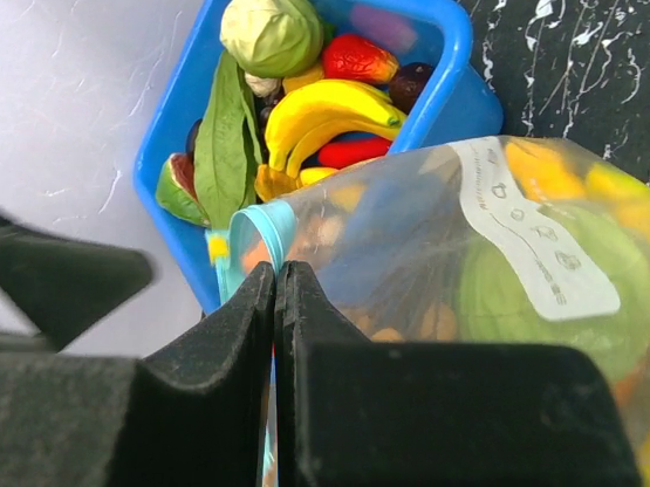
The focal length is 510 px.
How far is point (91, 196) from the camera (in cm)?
62.6
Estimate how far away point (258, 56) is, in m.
0.47
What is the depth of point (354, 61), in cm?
49.3
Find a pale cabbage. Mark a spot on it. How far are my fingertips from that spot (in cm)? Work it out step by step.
Where the fingertips would meet: pixel (278, 272), depth ≈ 14.9 cm
Pale cabbage: pixel (272, 29), depth ≈ 46.1 cm
Forward = object depth - fingertip depth = 46.1 - 14.9 = 31.2 cm
Right of the fingertips ≈ -2.3 cm
Down from the fingertips ≈ -18.4 cm
Distance = √(forward² + right² + down²) = √(31.2² + (-2.3)² + (-18.4)²) = 36.3 cm
